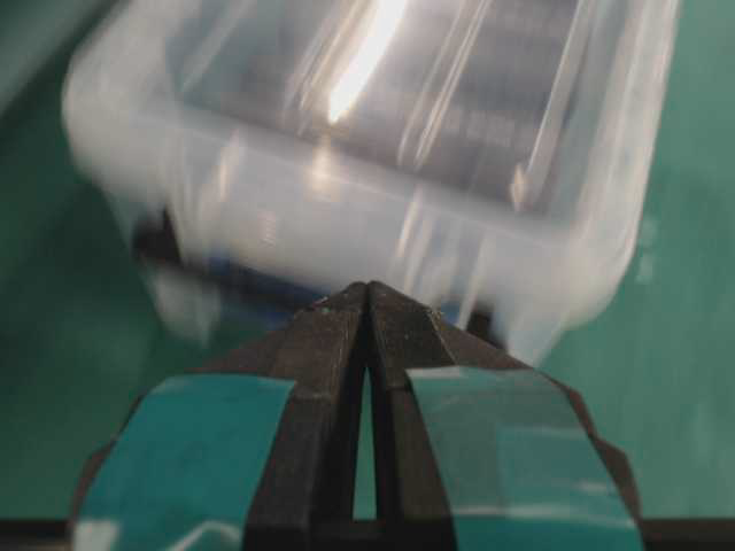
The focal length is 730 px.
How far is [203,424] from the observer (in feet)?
0.25

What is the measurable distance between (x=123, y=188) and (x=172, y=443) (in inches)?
8.58

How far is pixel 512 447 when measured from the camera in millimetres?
73

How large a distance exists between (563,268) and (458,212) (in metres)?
0.04

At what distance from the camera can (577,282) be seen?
23.5 cm

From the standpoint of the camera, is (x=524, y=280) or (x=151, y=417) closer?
(x=151, y=417)

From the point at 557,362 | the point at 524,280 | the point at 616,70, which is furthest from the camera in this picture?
the point at 557,362

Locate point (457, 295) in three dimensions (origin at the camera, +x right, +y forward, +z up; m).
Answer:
(0.035, 0.247, -0.009)

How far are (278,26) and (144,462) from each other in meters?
0.34

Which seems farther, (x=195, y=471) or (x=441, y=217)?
(x=441, y=217)

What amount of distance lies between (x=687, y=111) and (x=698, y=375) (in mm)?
187

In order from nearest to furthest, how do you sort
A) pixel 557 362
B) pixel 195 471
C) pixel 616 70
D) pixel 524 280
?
pixel 195 471 → pixel 524 280 → pixel 616 70 → pixel 557 362

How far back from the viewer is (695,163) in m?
0.45

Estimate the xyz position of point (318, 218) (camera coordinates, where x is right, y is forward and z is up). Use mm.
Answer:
(-12, 246, 17)

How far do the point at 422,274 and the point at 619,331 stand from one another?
0.19m

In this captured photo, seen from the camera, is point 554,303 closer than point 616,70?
Yes

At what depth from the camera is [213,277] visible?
0.28 metres

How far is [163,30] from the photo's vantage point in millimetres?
284

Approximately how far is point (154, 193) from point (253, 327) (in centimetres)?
13.2

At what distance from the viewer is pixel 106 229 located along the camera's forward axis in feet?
1.32

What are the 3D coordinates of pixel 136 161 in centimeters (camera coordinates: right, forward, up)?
(-7.6, 25.5, 3.8)

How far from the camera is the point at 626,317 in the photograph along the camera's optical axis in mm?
396

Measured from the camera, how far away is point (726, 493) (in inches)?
13.99
